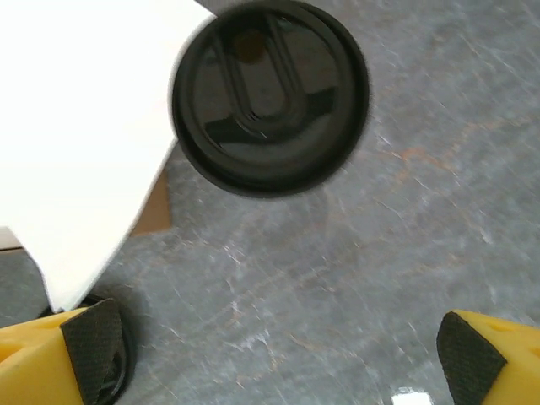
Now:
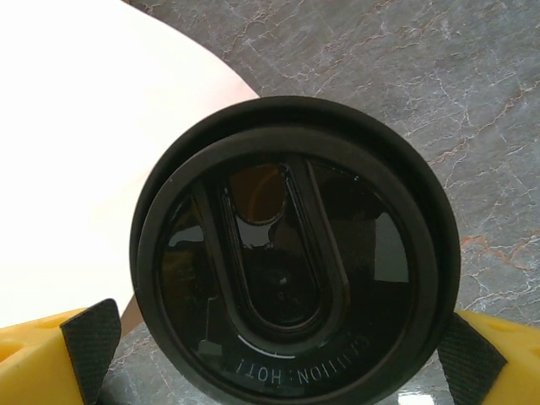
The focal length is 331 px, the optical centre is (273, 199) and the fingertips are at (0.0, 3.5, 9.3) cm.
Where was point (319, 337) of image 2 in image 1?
[287, 117]
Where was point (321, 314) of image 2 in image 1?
[287, 104]
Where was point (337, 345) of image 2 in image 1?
[298, 122]
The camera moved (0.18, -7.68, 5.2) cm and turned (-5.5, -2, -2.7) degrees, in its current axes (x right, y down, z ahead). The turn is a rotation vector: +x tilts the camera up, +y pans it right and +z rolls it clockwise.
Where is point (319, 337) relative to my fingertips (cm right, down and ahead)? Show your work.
Match in image 1: (287, 117)
Lens distortion: small
Corrected for the turn = (287, 117) rotated by (5.5, 2, 2.7) degrees = (304, 83)
Shift in y = 83 - 337 = -254 px
Pixels from centre = 83 - 199 = -116 px
Depth = (focal length * move down - pixels from centre * move ahead) / shift = (331 * (-7.68) - (-116) * 5.2) / (-254) = (-2542.08 - (-603.2)) / (-254) = -1938.88 / (-254) = 7.6 cm
Right of the camera = (x - centre x) * depth / focal length = (319 - 273) * 7.6 / 331 = 1.1 cm
Down from the camera = (y - centre y) * depth / focal length = (337 - 199) * 7.6 / 331 = 3.2 cm
Offset = (right, down, depth) - fingertips = (1.1, 3.2, 7.6) - (0.0, 3.5, 9.3) = (1.1, -0.3, -1.7) cm
Between the fingers? maybe
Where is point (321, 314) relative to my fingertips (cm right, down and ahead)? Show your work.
Match in image 1: (287, 104)
Lens distortion: small
Corrected for the turn = (287, 104) rotated by (5.5, 2, 2.7) degrees = (305, 69)
Shift in y = 69 - 314 = -245 px
Pixels from centre = 69 - 199 = -130 px
Depth = (focal length * move down - pixels from centre * move ahead) / shift = (331 * (-7.68) - (-130) * 5.2) / (-245) = (-2542.08 - (-676)) / (-245) = -1866.08 / (-245) = 7.6 cm
Right of the camera = (x - centre x) * depth / focal length = (321 - 273) * 7.6 / 331 = 1.1 cm
Down from the camera = (y - centre y) * depth / focal length = (314 - 199) * 7.6 / 331 = 2.6 cm
Offset = (right, down, depth) - fingertips = (1.1, 2.6, 7.6) - (0.0, 3.5, 9.3) = (1.1, -0.9, -1.7) cm
Between the fingers? maybe
